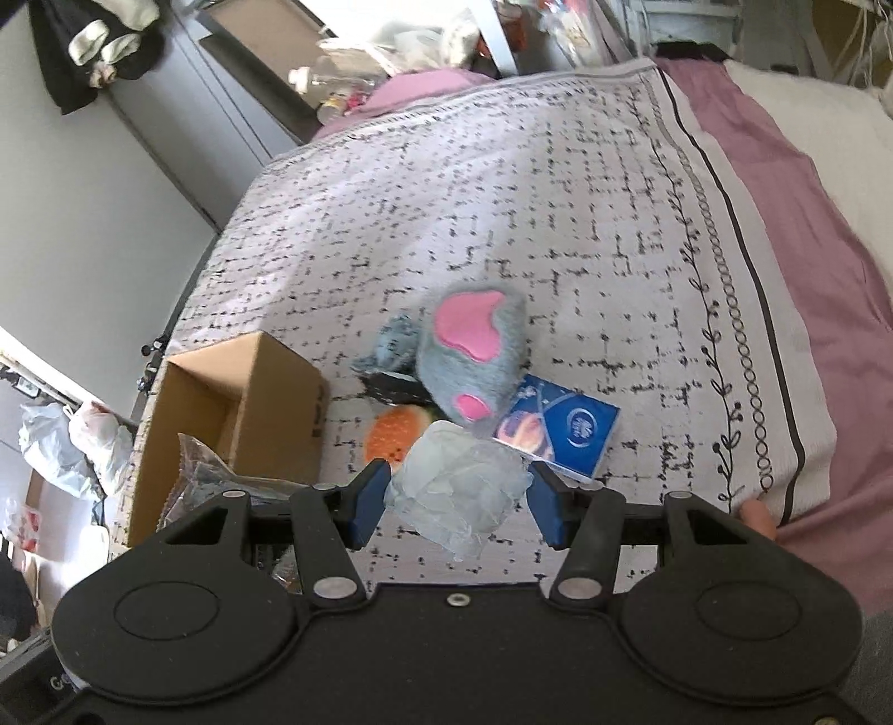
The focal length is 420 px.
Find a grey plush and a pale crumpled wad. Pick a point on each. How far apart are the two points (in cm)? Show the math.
Grey plush: at (469, 357), depth ~ 25.9 cm
Pale crumpled wad: at (461, 491), depth ~ 12.3 cm
Gap in the image plane ~ 4.4 cm
Depth gap = 25.9 - 12.3 = 13.6 cm
Distance = sqrt(gap in the image plane**2 + depth gap**2) = sqrt(4.4**2 + 13.6**2) = 14.3 cm
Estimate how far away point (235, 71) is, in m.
0.643
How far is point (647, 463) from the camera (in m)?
0.251
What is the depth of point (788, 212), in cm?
28.6
